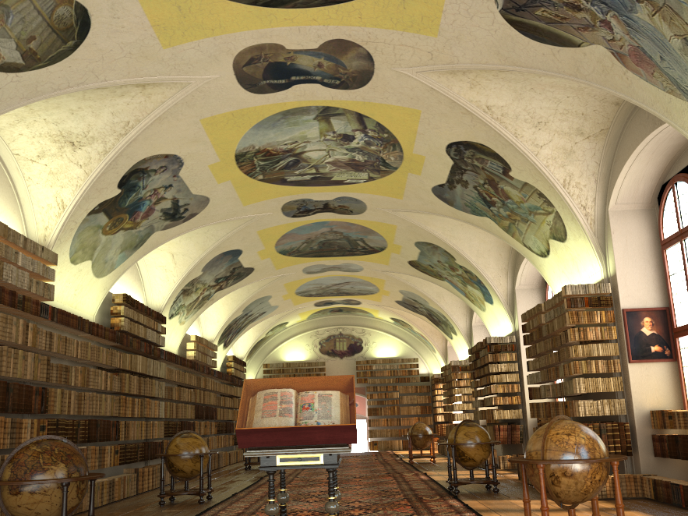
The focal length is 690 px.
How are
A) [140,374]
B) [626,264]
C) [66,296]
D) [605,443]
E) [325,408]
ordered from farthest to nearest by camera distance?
[140,374]
[66,296]
[626,264]
[605,443]
[325,408]

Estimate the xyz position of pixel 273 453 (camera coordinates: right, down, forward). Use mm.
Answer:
(-733, 2019, 7109)

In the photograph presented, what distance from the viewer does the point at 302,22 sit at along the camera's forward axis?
10.7 metres

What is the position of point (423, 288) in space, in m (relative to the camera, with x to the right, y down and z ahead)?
(3.21, 1.21, 27.90)

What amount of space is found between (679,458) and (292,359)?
93.1ft

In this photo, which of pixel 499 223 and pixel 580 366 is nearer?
pixel 580 366

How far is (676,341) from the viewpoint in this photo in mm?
12415

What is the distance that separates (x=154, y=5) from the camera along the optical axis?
31.8ft

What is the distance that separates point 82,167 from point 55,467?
7037mm

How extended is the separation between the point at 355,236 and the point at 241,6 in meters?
13.0

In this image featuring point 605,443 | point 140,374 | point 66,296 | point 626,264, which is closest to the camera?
point 605,443

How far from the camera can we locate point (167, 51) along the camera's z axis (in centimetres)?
1081

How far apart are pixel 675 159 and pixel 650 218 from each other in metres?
1.35

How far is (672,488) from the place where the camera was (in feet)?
34.7

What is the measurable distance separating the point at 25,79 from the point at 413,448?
98.1ft

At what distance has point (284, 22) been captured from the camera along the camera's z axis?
10.7 metres

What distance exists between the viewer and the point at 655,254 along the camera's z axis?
1302 cm

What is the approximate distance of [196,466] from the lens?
13.9 metres

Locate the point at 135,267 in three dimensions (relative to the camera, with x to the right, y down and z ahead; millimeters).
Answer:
(-6086, 287, 20211)

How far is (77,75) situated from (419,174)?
328 inches

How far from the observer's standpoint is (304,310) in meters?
35.8

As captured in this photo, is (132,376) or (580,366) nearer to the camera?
(580,366)
